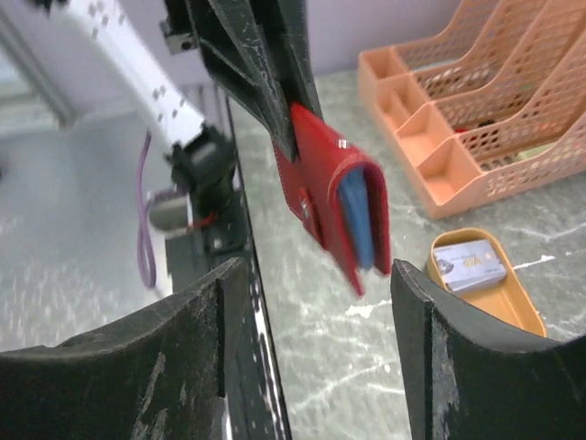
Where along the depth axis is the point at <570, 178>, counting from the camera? Somewhere near 25 inches.
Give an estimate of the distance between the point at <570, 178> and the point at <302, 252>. Best guess: 19 inches.
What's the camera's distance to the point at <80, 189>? 28 inches.
